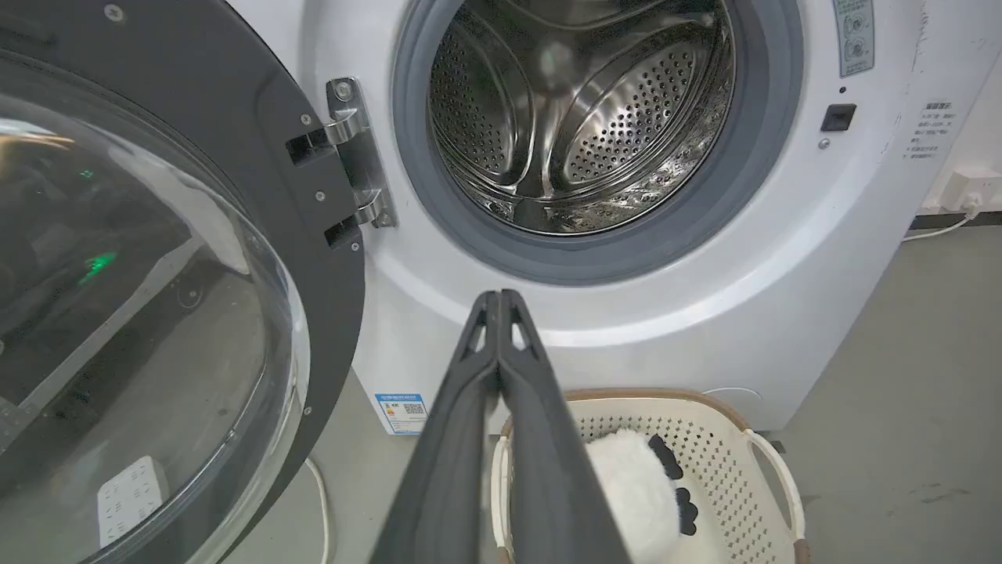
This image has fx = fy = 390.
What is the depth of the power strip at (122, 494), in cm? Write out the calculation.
Actual size ≈ 4.0 cm
Endpoints: (111, 479), (141, 521)
Size in the image = √((141 - 111)² + (521 - 479)²) = 52 px
Depth = focal length × actual size / size in the image = 390 × 4.0 / 52 = 30.0 cm
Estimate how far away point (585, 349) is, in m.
0.474
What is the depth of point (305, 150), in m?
0.308
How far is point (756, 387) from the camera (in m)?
0.506
